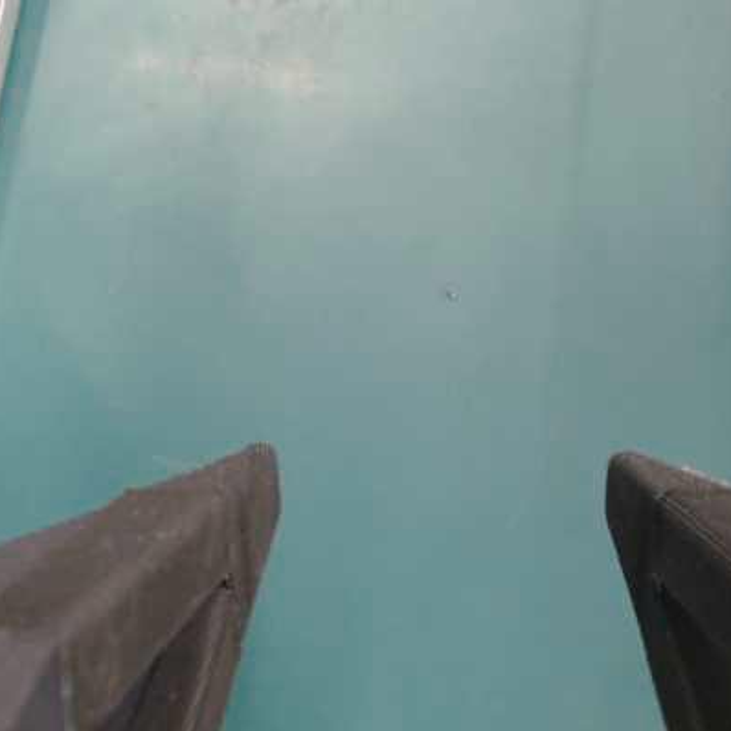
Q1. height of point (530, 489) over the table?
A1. It's 0.0 inches up.

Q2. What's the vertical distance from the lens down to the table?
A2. The camera is at 9.9 inches.

